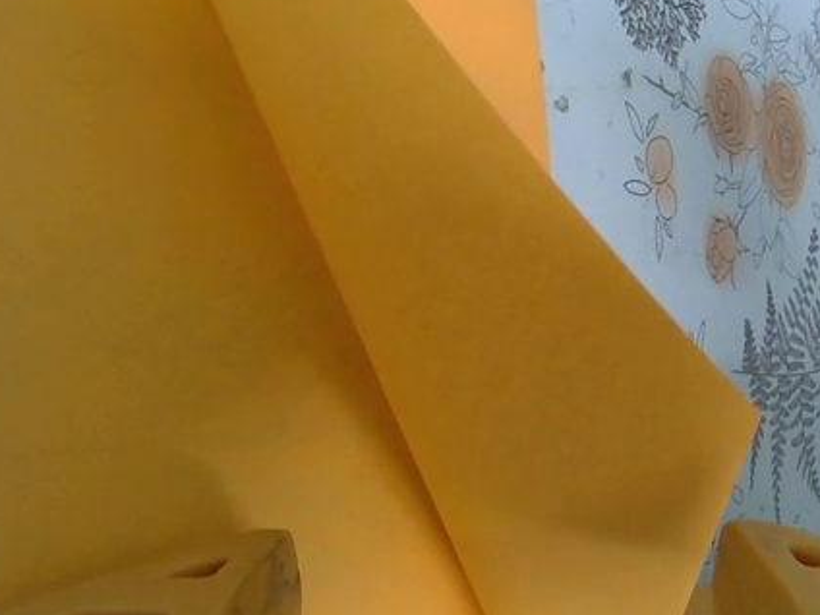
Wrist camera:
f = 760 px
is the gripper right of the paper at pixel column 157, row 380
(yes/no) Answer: yes
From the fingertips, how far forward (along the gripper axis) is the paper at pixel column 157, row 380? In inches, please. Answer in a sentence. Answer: The paper at pixel column 157, row 380 lies ahead of the gripper tips, along the gripper axis, by 0.2 inches.
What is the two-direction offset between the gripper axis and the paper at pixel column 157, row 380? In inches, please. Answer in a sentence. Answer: The in-plane displacement from the gripper axis to the paper at pixel column 157, row 380 amounts to 1.6 inches to the left and 0.9 inches up.
